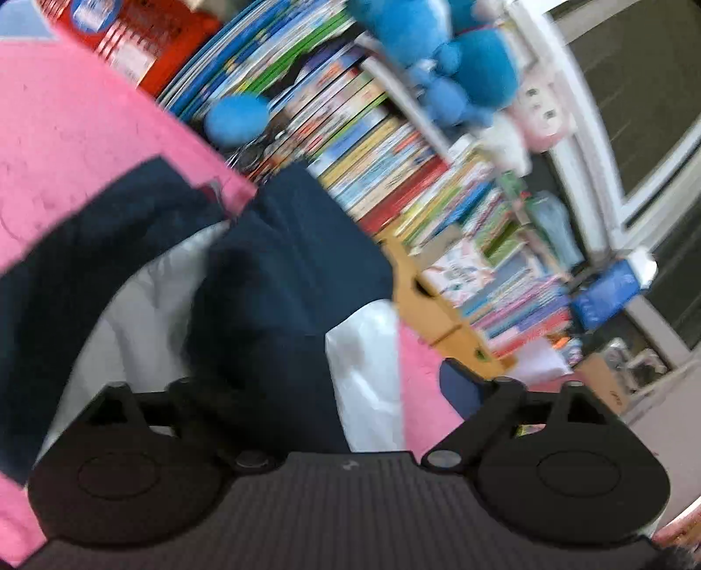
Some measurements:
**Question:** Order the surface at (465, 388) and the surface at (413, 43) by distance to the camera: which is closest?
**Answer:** the surface at (465, 388)

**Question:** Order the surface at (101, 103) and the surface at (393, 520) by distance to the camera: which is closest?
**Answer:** the surface at (393, 520)

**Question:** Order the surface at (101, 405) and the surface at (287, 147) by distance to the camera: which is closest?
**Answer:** the surface at (101, 405)

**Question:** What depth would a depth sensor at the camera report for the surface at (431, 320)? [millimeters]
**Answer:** 561 mm

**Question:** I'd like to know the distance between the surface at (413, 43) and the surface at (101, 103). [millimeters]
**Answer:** 375 mm

